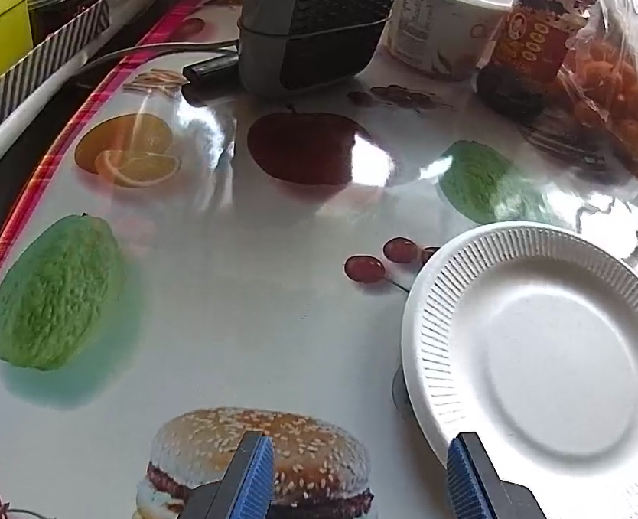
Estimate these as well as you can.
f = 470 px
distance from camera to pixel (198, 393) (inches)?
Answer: I'd say 7.3 inches.
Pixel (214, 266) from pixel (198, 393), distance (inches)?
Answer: It comes to 2.6 inches.
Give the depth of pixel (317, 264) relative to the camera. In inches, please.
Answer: Roughly 9.3 inches.
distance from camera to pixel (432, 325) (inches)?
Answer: Approximately 8.1 inches.
